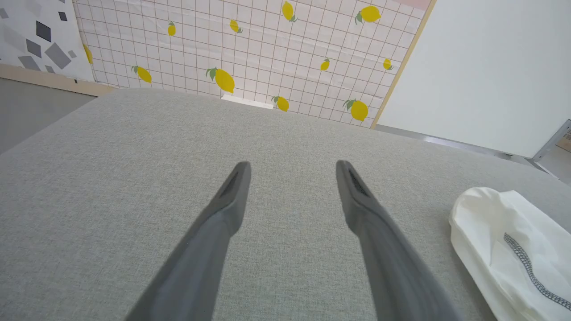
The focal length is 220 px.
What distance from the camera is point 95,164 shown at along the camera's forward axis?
254 mm

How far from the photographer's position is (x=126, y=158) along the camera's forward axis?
0.881ft

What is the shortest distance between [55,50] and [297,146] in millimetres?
1187

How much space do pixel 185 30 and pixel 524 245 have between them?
3.344 feet

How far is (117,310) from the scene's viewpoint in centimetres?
15.4

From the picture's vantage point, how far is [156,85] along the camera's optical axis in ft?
3.091

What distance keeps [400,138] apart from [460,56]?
2.817ft

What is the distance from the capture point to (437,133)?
1.203 meters

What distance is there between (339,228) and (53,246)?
0.266 meters

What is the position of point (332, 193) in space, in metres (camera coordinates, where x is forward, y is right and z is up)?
(0.277, 0.060, -0.051)

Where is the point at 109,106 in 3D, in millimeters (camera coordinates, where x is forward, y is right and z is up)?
(362, -298, 79)

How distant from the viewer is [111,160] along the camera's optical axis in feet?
0.862

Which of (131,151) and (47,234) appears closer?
(47,234)

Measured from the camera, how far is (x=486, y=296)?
0.194m

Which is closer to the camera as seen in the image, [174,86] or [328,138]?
[328,138]

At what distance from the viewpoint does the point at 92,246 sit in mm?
182

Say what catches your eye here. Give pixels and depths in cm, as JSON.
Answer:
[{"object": "lemon-patterned wall panel", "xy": [267, 53], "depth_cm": 84.2}, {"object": "garment", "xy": [513, 240], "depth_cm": 20.7}]

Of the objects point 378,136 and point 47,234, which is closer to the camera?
point 47,234
